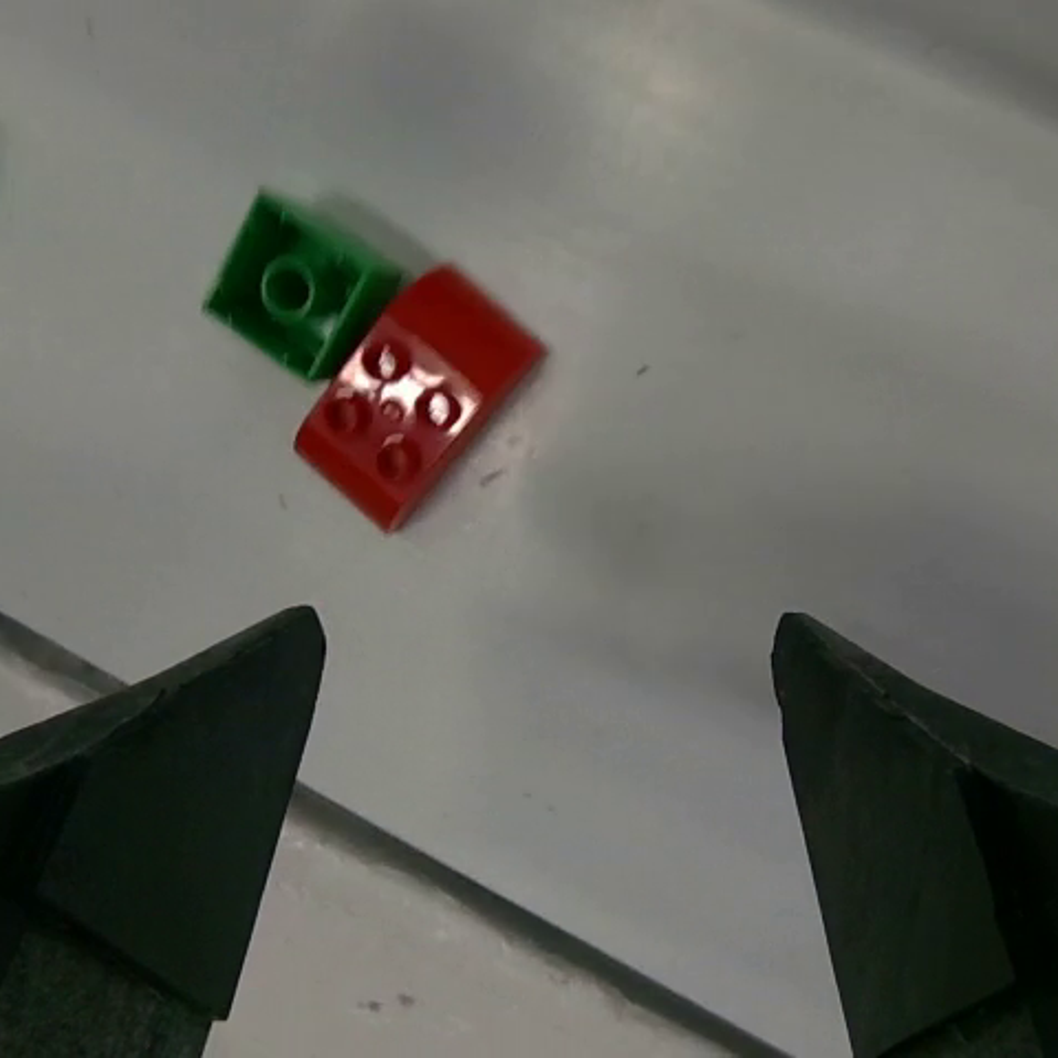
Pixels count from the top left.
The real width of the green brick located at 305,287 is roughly four centimetres.
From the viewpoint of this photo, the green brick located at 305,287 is twenty-one centimetres away.
